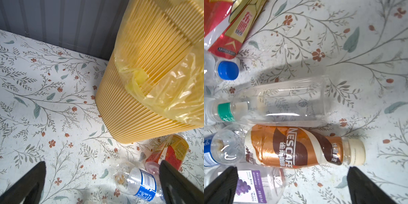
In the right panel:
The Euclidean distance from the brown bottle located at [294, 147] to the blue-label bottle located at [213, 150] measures 14 centimeters.
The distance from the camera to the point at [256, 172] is 19 centimeters.
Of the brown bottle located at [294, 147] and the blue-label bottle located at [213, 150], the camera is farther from the blue-label bottle.
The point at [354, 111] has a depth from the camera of 19 centimeters.
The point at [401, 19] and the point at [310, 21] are 12 centimeters apart.
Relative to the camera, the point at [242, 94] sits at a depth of 23 centimeters.
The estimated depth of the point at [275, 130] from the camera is 17 centimeters.
